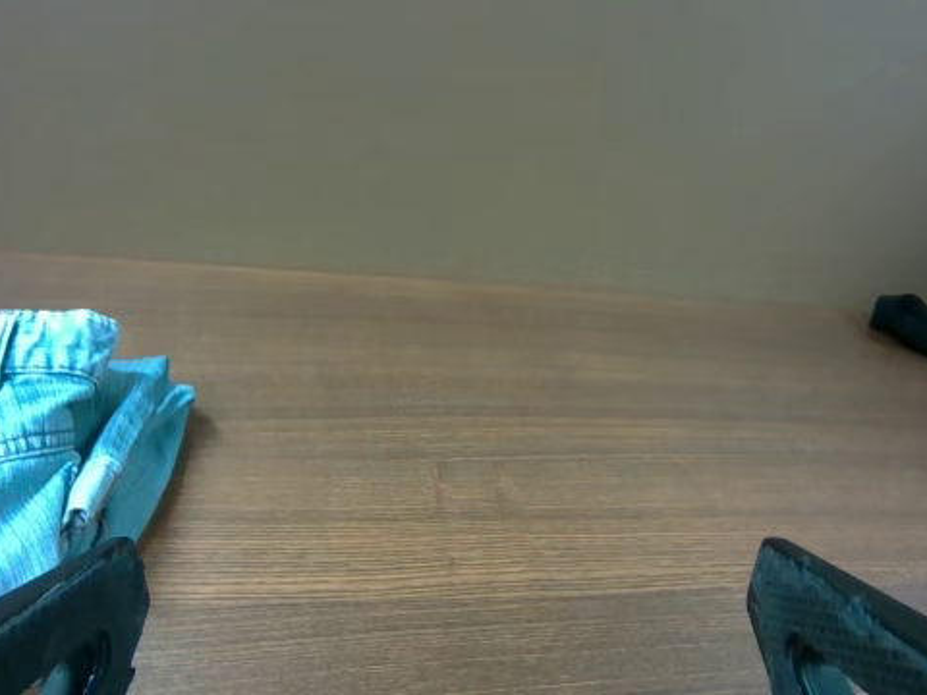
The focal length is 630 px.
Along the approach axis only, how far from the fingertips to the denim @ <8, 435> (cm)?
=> 14.2 cm more.
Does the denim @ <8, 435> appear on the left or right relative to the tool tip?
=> Hmm, left.
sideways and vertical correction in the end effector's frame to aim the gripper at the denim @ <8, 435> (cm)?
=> Go 18.2 cm to the left and 7.1 cm down.
